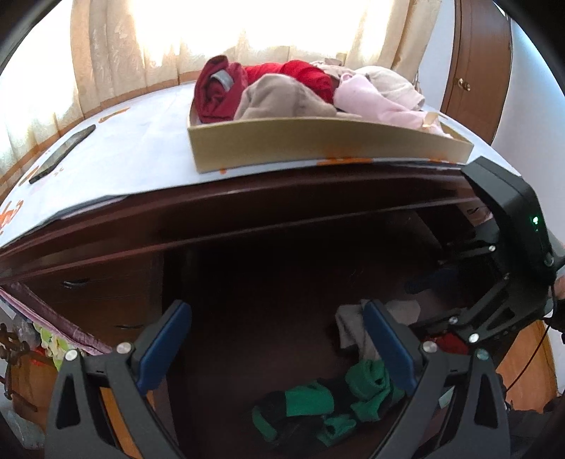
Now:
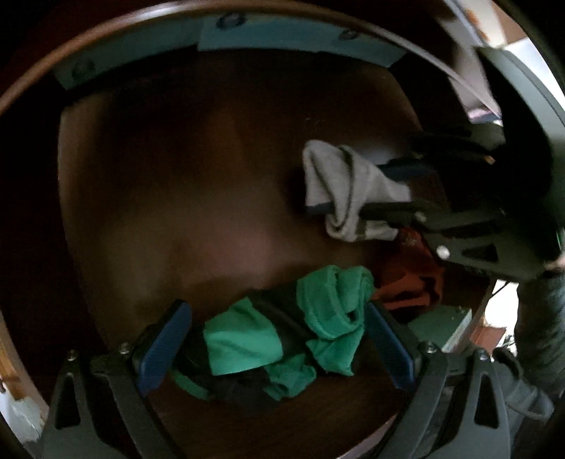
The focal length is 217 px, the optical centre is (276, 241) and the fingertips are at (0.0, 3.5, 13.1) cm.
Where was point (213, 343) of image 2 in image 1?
[290, 396]
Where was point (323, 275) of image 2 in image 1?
[362, 362]
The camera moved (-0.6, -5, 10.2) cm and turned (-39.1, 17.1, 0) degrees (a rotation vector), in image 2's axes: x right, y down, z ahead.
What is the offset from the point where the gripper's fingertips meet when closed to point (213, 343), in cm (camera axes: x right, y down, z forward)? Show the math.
Match in image 1: (290, 396)
Lens distortion: too large to triangulate
Estimated depth ≈ 11.3 cm
Right of the camera ≈ -3.7 cm
Down from the camera ≈ 5.9 cm
From the fingertips = (right, down, depth) − fingertips = (-3.7, 5.9, 11.3) − (0.0, 3.5, 13.1) = (-3.7, 2.4, -1.8) cm
If I closed now, would that point be between the fingertips? no
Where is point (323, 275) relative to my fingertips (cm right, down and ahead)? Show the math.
Match in image 1: (362, 362)
Lens distortion: too large to triangulate
Estimated depth ≈ 13.2 cm
Right of the camera = (x − centre x) × depth / focal length = (323 − 276) × 13.2 / 217 = 2.9 cm
Down from the camera = (y − centre y) × depth / focal length = (275 − 241) × 13.2 / 217 = 2.1 cm
From the fingertips = (right, down, depth) − fingertips = (2.9, 2.1, 13.2) − (0.0, 3.5, 13.1) = (2.9, -1.4, 0.1) cm
If I closed now, would that point be between the fingertips? maybe
